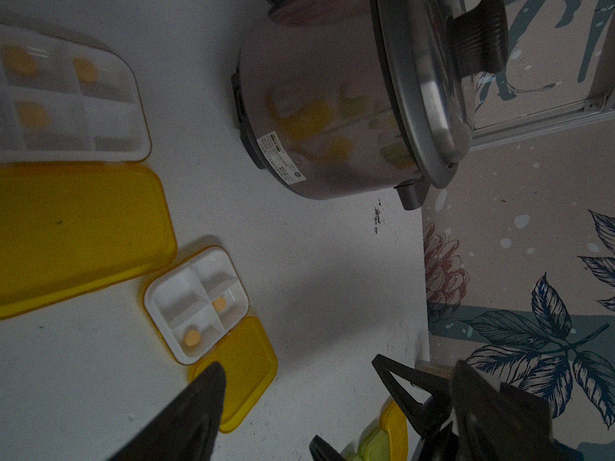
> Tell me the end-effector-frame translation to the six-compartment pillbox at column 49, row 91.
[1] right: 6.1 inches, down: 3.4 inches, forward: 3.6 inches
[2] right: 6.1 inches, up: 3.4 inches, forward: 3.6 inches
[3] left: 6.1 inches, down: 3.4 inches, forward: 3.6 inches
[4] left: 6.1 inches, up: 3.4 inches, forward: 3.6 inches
4
